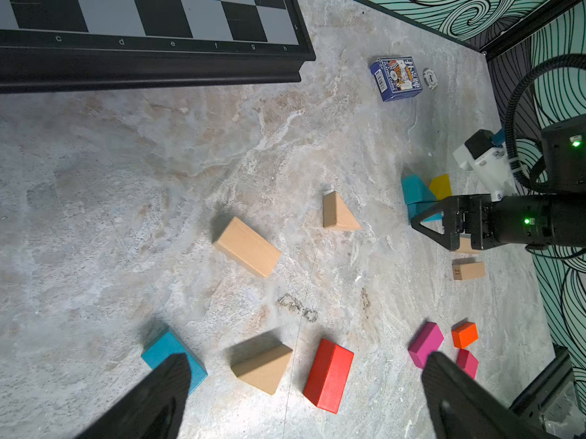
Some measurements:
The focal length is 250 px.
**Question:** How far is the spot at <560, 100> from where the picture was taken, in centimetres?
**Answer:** 53.0 cm

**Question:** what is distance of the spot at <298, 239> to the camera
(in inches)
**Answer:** 11.6 in

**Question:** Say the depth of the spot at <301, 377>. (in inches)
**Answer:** 10.6 in

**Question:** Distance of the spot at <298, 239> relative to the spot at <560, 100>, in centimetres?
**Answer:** 69.8 cm

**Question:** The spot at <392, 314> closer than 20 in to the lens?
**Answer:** Yes

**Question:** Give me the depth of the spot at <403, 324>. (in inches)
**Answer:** 13.6 in

